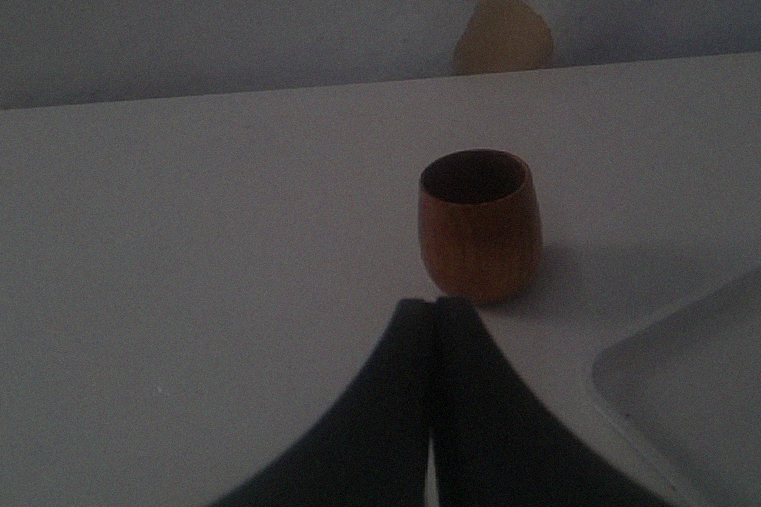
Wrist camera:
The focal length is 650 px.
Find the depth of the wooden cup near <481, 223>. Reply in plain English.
The wooden cup near <481, 223> appears at a camera distance of 35.9 cm.
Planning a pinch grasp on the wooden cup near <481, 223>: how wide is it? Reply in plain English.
The wooden cup near <481, 223> has a width of 7.2 cm.
